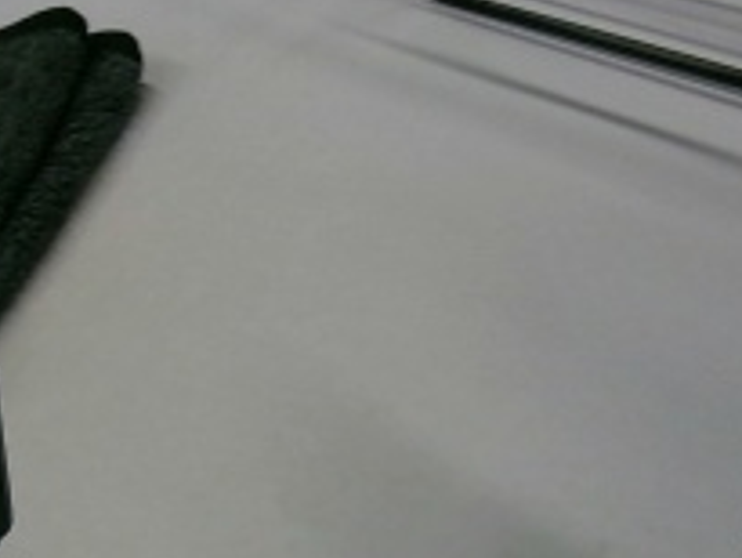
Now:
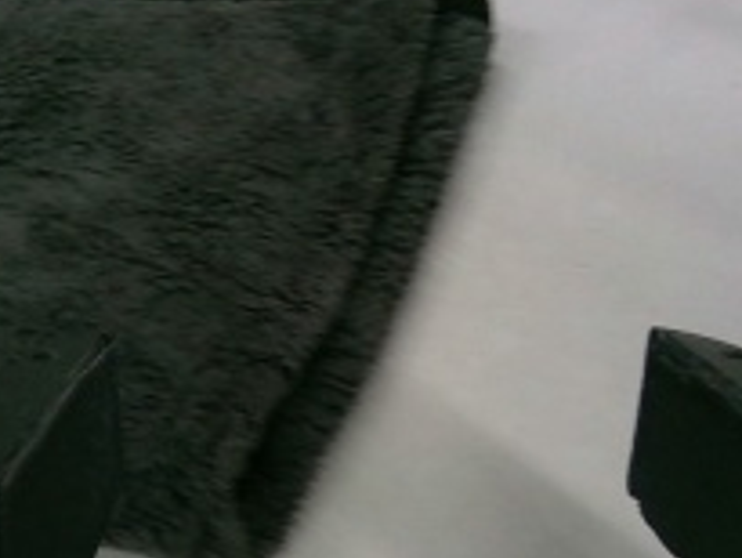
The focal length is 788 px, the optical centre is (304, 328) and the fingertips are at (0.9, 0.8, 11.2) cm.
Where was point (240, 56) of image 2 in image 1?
out of view
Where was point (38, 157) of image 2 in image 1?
out of view
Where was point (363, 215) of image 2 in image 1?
[0, 190]
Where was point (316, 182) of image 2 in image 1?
out of view
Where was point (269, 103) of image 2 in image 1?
out of view
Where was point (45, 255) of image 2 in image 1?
out of view
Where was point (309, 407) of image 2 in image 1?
out of view
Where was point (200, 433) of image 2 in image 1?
out of view
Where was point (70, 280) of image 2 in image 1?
out of view
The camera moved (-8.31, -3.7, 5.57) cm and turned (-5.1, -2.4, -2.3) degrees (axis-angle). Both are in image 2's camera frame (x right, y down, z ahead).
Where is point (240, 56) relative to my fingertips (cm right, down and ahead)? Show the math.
In image 1: out of view, so can't triangulate
Depth by eye ≈ 19.0 cm
Right of the camera = (x - centre x) × depth / focal length = (240 - 304) × 19.0 / 788 = -1.5 cm
Down from the camera = (y - centre y) × depth / focal length = (56 - 328) × 19.0 / 788 = -6.6 cm
From the fingertips = (right, down, depth) - fingertips = (-1.5, -6.6, 19.0) - (0.9, 0.8, 11.2) = (-2.4, -7.4, 7.8) cm
If I closed now, would that point be between the fingertips? no
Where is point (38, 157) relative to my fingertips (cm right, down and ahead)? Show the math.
In image 1: out of view, so can't triangulate
Depth by eye ≈ 18.8 cm
Right of the camera = (x - centre x) × depth / focal length = (38 - 304) × 18.8 / 788 = -6.3 cm
Down from the camera = (y - centre y) × depth / focal length = (157 - 328) × 18.8 / 788 = -4.1 cm
From the fingertips = (right, down, depth) - fingertips = (-6.3, -4.1, 18.8) - (0.9, 0.8, 11.2) = (-7.2, -4.9, 7.6) cm
If I closed now, would that point be between the fingertips? no
